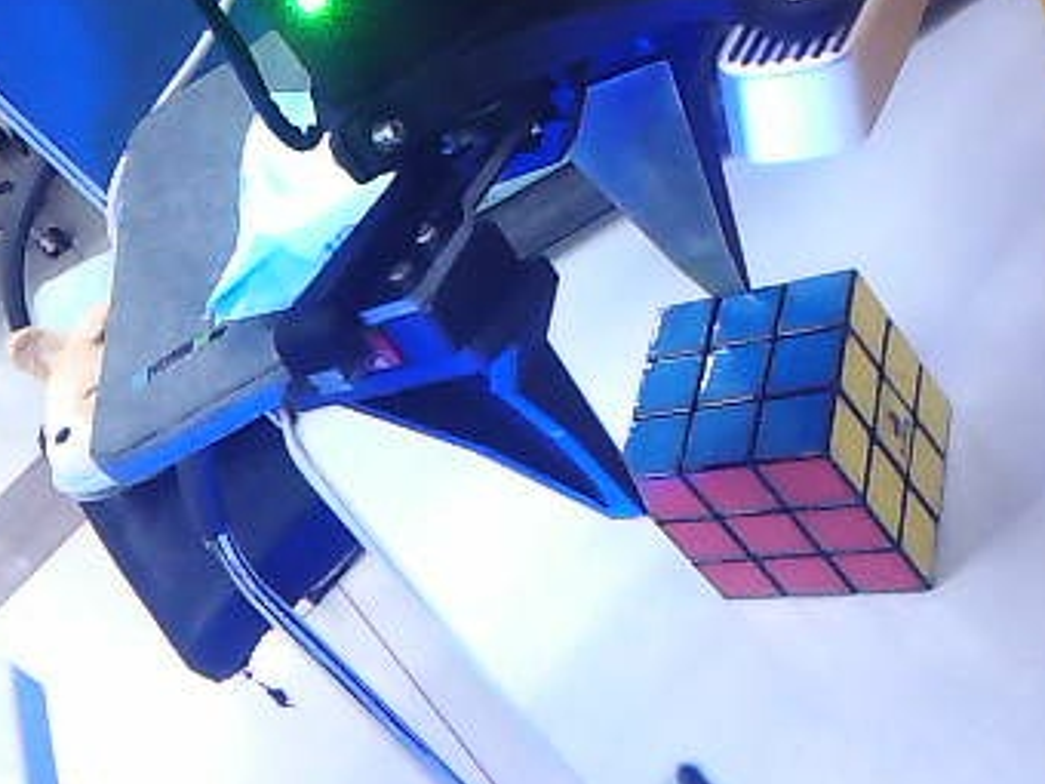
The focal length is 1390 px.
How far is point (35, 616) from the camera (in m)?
2.235
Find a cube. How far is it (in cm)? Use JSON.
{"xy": [788, 444], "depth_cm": 32.2}
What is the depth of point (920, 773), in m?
0.313
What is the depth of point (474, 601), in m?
0.434
